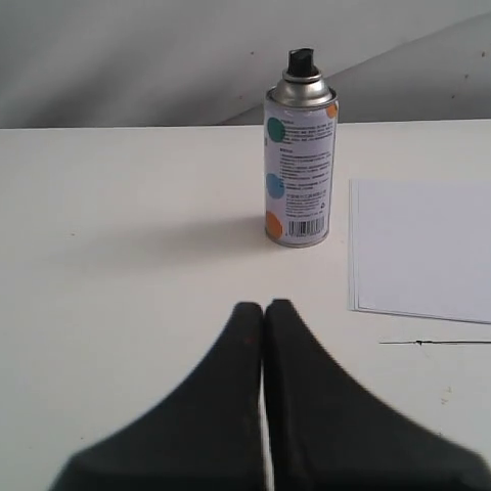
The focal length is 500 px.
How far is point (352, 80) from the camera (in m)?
0.768
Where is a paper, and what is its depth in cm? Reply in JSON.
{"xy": [471, 255], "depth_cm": 44.2}
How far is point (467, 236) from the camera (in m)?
0.466
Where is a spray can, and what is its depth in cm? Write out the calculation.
Location: (301, 169)
Edge pixels: (300, 48), (300, 247)
Size in pixels = 247 − 48 = 199 px
True size ≈ 17.0 cm
Distance from the camera = focal length × true size ÷ size in pixels = 500 × 17.0 ÷ 199 = 42.7 cm
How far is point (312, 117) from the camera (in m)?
0.380
